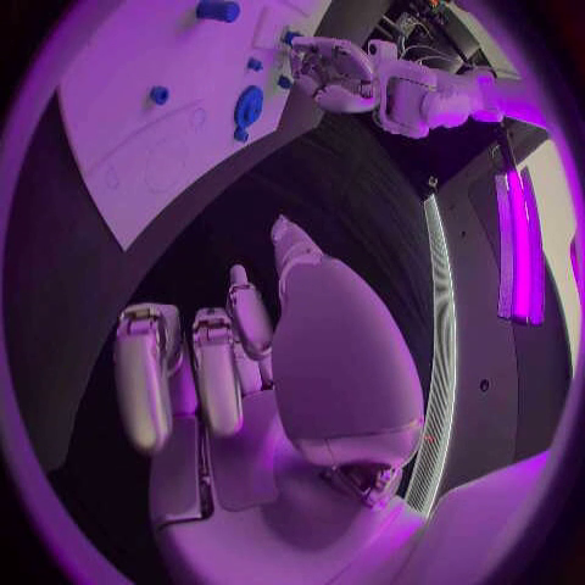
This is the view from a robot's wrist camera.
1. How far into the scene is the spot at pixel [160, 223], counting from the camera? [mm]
The depth is 207 mm.
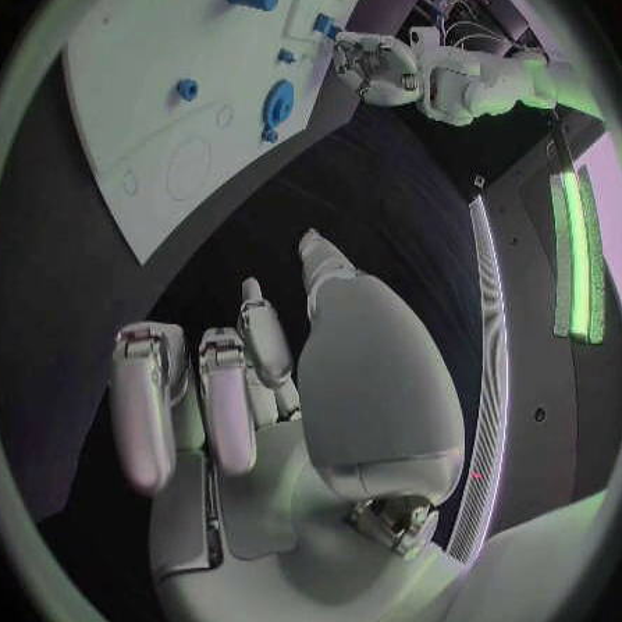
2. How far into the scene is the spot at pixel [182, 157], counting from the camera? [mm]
The depth is 141 mm.
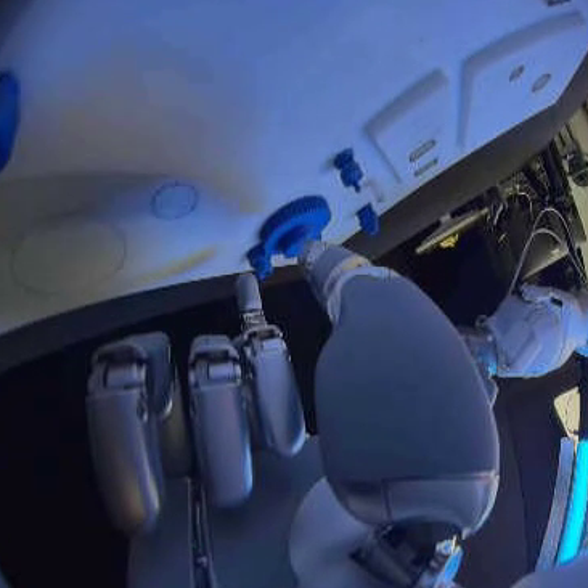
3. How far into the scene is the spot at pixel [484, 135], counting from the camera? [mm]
The depth is 146 mm.
